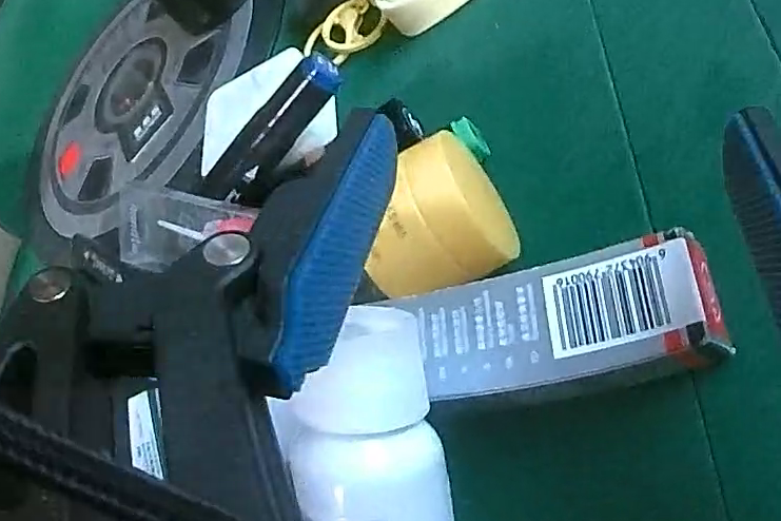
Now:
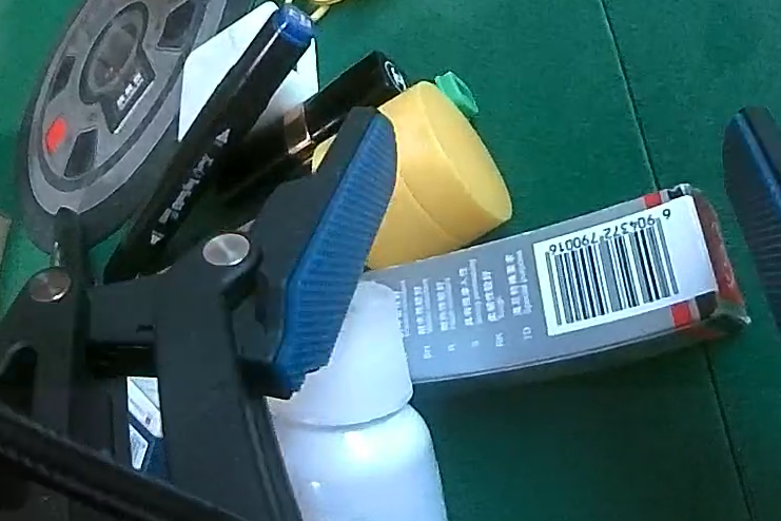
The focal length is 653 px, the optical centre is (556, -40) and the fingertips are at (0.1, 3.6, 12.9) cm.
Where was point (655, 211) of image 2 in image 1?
[651, 251]
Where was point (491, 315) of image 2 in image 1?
[502, 340]
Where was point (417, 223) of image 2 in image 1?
[434, 256]
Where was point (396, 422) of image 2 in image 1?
[413, 434]
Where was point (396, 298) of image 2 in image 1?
[415, 324]
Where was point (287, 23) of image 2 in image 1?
[316, 71]
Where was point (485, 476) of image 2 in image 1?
[490, 488]
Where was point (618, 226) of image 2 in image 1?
[618, 263]
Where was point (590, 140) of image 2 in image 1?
[593, 188]
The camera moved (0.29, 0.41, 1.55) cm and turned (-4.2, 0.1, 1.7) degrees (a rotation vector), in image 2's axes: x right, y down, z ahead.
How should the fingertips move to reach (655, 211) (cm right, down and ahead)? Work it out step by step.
Same point in image 1: (651, 251)
Lens distortion: too large to triangulate
Depth ≈ 11.2 cm
Right of the camera ≈ 1.8 cm
Down from the camera ≈ 4.6 cm
From the fingertips = (right, down, depth) - fingertips = (1.8, 4.6, 11.2) - (0.1, 3.6, 12.9) = (1.7, 1.0, -1.7) cm
Is that point where the fingertips would close? yes
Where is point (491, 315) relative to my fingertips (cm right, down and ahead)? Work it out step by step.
Same point in image 1: (502, 340)
Lens distortion: too large to triangulate
Depth ≈ 11.1 cm
Right of the camera ≈ -1.2 cm
Down from the camera ≈ 6.8 cm
From the fingertips = (right, down, depth) - fingertips = (-1.2, 6.8, 11.1) - (0.1, 3.6, 12.9) = (-1.3, 3.2, -1.8) cm
Is that point where the fingertips would close? no
